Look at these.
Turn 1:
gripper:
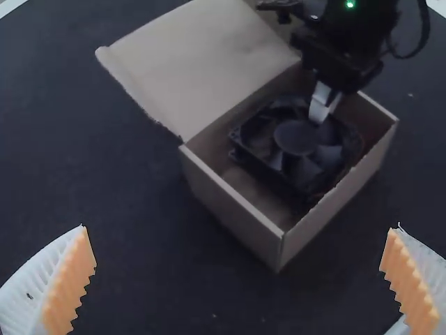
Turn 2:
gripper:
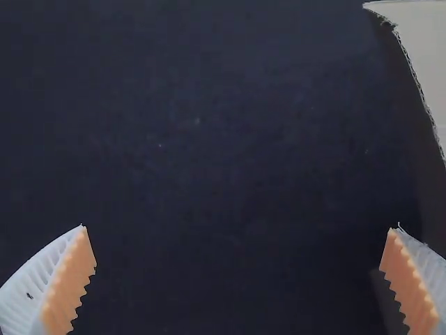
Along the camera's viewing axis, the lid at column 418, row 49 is 17.5 centimeters out.
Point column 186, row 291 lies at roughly 25.9 centimeters from the camera.
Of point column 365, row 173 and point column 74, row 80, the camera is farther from point column 74, row 80.
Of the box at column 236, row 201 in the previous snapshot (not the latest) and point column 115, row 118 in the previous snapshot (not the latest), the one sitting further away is point column 115, row 118 in the previous snapshot (not the latest).
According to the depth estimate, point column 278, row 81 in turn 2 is 32.5 centimeters from the camera.
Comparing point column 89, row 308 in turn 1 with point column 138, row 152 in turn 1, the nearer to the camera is point column 89, row 308 in turn 1.
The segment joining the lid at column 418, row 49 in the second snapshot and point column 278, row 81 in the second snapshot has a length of 16.3 centimeters.
